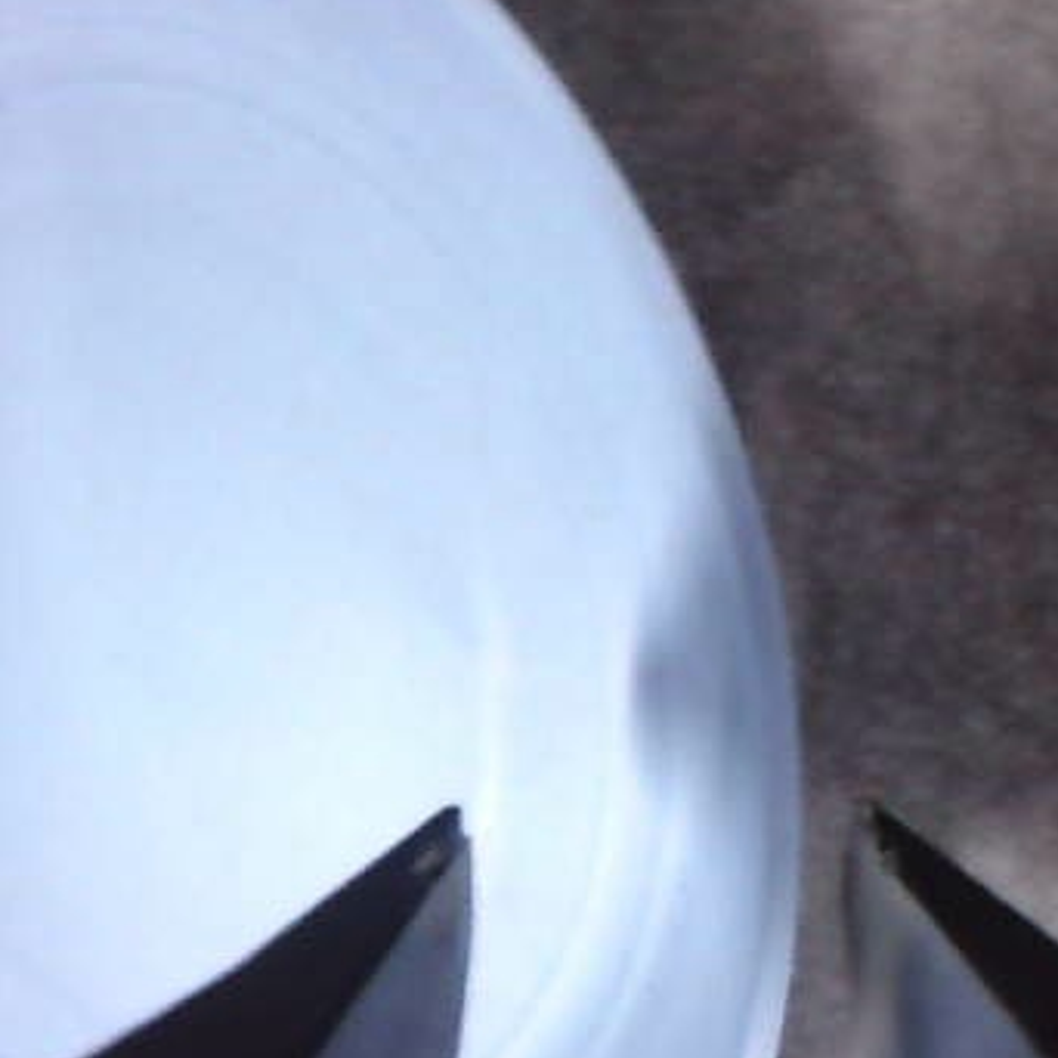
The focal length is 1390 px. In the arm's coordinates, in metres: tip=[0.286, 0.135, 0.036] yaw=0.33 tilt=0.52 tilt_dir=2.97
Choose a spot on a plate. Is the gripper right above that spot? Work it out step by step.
Plate: at (199, 468)
Spot straight below the gripper: (698, 890)
Offset right in the picture: about -0.058 m
Offset up in the picture: about 0.037 m
Picture right, in the arm's axes = (cos(yaw), sin(yaw)) = (cos(0.33), sin(0.33)) = (0.946, 0.324)
Picture up, in the arm's axes = (-sin(yaw), cos(yaw)) = (-0.324, 0.946)
Move = offset right * picture right + offset up * picture up = -0.058 * (0.946, 0.324) + 0.037 * (-0.324, 0.946) = (-0.067, 0.016) m
Goal = tip + move = (0.286, 0.135) + (-0.067, 0.016) = (0.219, 0.151) m
Distance to move = sqrt((-0.067)^2 + 0.016^2) = 0.069 m
Lined up (within 0.02 m)? 0.069 >= 0.02, so no
